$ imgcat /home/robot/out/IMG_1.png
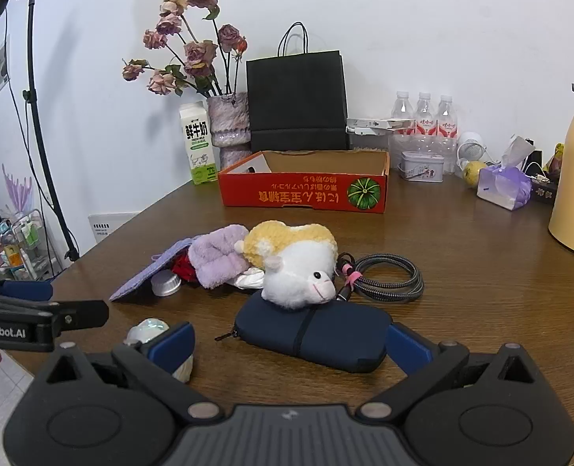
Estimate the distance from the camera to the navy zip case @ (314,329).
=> 0.233 m
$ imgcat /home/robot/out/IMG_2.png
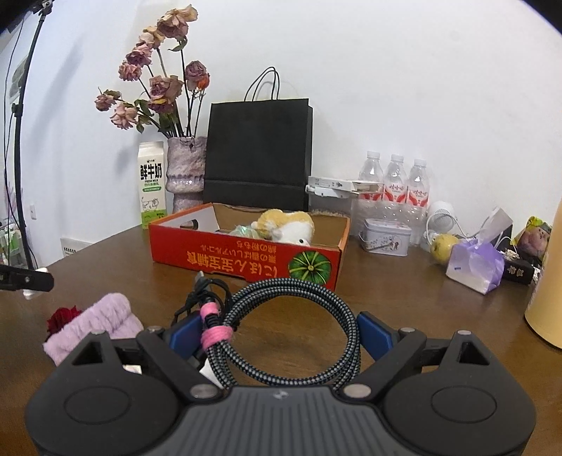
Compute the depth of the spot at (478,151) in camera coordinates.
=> 0.517 m
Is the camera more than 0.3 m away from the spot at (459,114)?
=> Yes
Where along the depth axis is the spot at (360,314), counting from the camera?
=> 0.129 m
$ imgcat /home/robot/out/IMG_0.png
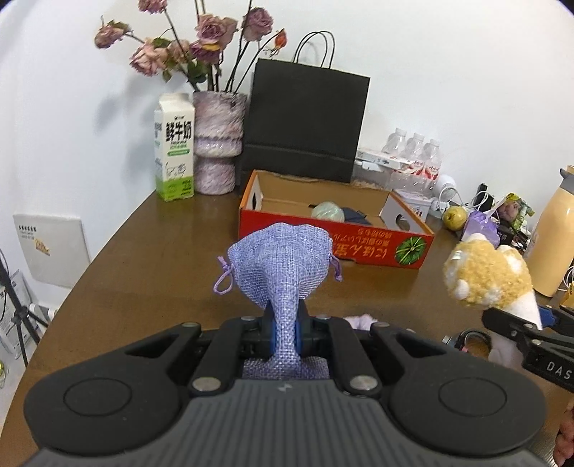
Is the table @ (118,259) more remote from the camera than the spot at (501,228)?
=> No
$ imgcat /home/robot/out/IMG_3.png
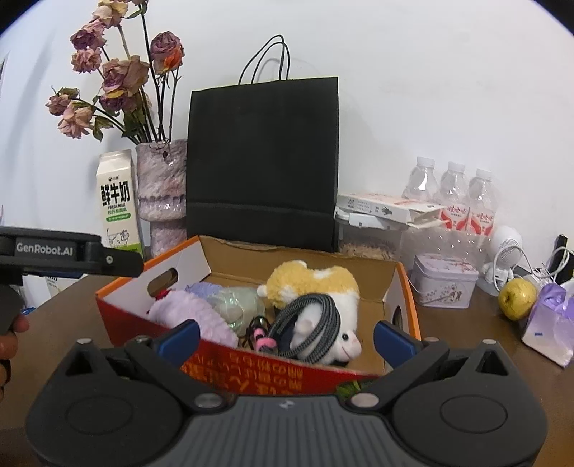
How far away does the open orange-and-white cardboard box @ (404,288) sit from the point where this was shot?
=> 0.286 m
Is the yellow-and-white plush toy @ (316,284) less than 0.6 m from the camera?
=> Yes
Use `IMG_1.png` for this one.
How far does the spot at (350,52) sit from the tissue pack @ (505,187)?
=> 0.526 m
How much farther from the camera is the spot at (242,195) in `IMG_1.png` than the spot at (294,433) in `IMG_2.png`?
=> 0.528 m
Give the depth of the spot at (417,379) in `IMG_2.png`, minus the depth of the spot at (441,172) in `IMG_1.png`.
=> -0.587 m
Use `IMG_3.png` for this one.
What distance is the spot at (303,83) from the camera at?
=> 0.316 m
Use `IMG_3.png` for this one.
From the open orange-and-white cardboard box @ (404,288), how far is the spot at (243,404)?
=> 0.273 m
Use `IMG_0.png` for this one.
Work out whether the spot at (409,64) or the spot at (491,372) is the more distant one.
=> The spot at (409,64)
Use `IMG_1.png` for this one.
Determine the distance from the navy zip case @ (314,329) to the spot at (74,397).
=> 0.205 m
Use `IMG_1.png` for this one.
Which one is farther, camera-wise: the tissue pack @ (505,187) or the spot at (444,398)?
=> The tissue pack @ (505,187)
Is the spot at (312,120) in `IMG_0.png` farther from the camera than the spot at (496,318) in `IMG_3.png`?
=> Yes
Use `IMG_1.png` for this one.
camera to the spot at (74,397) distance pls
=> 0.046 m
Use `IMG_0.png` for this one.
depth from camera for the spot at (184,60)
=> 0.444 m
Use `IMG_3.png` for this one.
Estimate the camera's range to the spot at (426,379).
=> 0.067 m
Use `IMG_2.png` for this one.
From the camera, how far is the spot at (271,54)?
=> 0.563 m
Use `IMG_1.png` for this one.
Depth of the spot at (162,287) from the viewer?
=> 0.334 m
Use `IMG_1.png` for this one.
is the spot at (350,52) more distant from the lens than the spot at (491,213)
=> Yes
